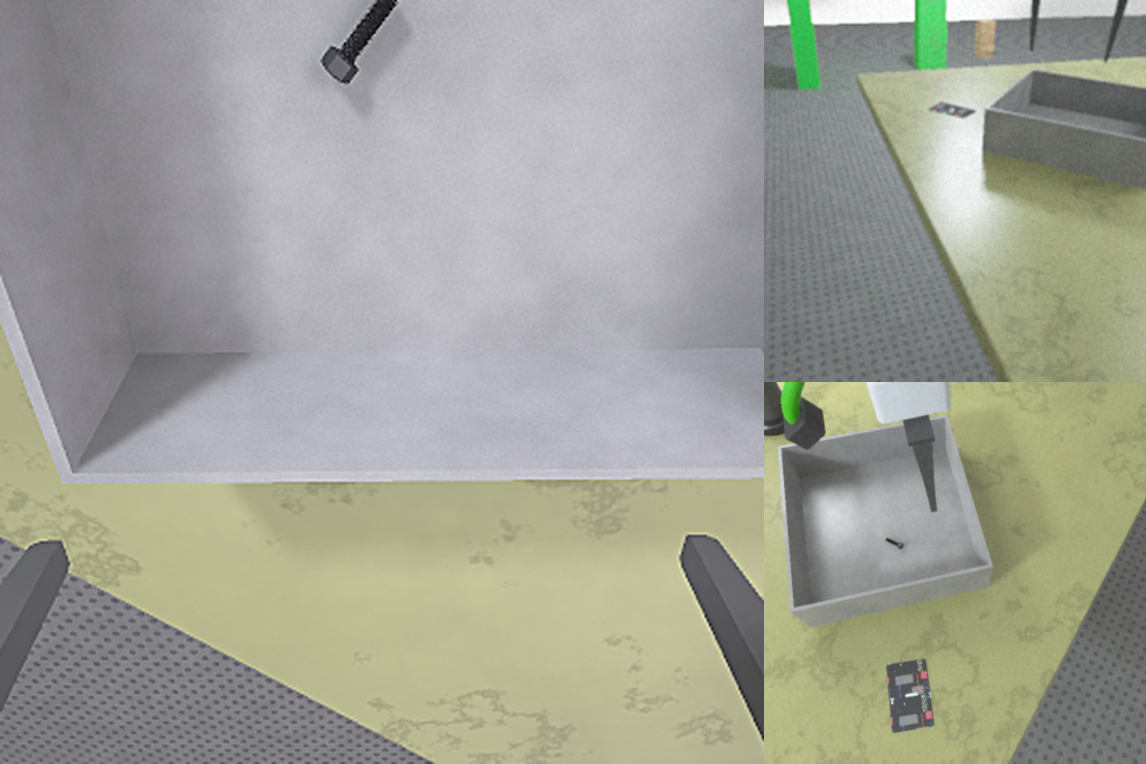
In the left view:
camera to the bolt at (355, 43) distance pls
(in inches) 8.2 in
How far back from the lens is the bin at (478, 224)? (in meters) 0.248 m
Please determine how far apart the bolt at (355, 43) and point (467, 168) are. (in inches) 2.2 in
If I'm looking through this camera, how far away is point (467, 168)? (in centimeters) 23.7 cm
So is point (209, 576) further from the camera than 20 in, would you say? no
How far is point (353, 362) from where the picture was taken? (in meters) 0.274 m
